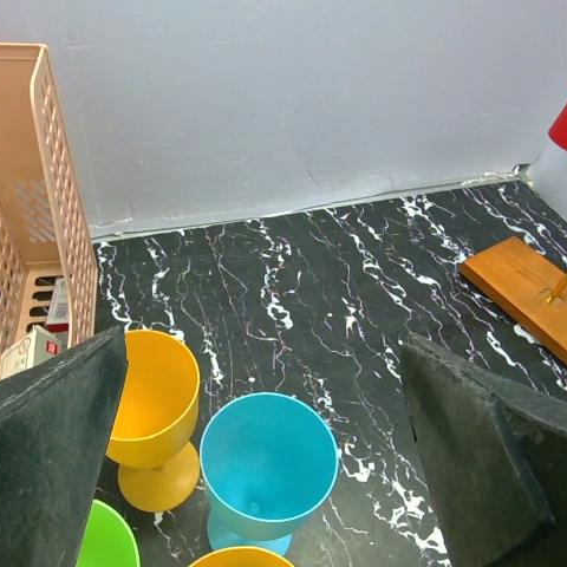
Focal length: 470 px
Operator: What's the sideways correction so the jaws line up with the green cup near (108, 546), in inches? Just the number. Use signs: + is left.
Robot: +3.6
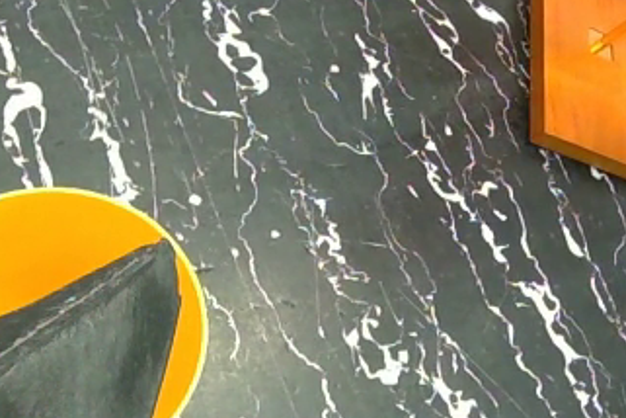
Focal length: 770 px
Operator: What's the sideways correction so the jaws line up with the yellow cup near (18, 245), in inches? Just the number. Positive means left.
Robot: +4.8
